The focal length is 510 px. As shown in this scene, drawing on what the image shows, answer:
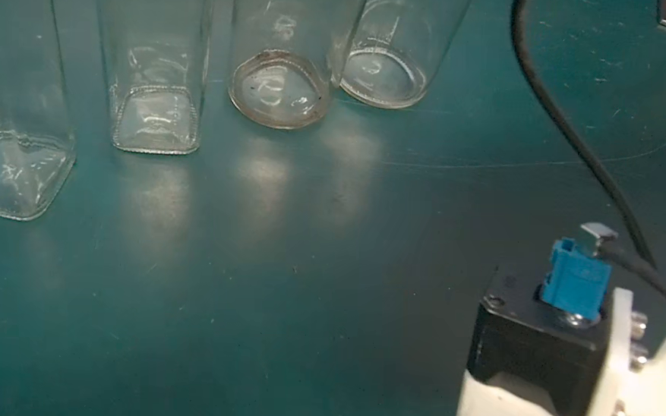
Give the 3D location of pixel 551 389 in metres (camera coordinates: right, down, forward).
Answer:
(0.059, 0.047, 0.161)

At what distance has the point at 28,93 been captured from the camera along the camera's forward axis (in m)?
0.20

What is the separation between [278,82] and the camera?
29.0 cm

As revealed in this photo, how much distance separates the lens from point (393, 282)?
0.894ft

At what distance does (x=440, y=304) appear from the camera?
0.27m

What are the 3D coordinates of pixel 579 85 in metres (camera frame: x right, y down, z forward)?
(0.190, -0.093, 0.431)

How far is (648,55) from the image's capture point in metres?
0.49

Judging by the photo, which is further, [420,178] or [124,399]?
[420,178]

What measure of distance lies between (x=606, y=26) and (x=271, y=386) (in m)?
0.46

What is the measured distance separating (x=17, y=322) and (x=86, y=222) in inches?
2.12

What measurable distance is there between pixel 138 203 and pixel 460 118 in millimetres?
226

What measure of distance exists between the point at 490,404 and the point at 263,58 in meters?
0.19

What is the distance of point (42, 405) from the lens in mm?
194

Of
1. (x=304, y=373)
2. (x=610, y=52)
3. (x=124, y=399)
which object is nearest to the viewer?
(x=124, y=399)

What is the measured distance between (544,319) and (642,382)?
2.7 cm

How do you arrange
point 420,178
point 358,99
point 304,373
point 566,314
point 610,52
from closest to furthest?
point 566,314 → point 304,373 → point 420,178 → point 358,99 → point 610,52

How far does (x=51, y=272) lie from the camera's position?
0.731 ft

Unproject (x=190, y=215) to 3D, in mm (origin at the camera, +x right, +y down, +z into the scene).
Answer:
(-76, 4, 261)

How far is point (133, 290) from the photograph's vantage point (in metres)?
0.23

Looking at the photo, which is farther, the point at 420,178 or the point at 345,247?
the point at 420,178

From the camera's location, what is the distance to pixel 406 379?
24.6 cm

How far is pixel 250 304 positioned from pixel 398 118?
167mm
